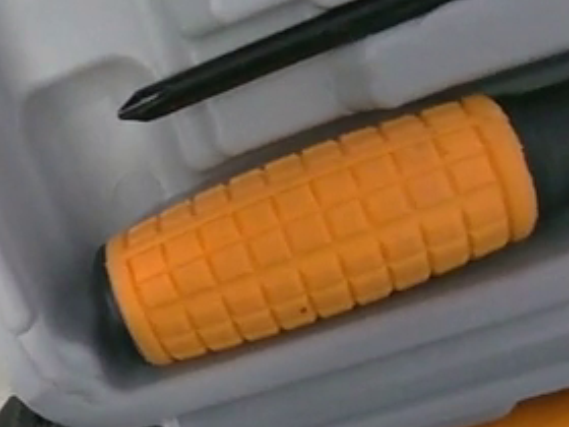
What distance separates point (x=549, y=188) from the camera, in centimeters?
About 11.7 cm.

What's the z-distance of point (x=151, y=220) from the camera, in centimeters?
About 11.5 cm.

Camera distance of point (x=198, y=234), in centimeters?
About 11.3 cm.

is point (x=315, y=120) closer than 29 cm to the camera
Yes.

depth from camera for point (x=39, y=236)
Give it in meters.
About 0.115 m.

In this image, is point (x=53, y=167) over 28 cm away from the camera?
No.

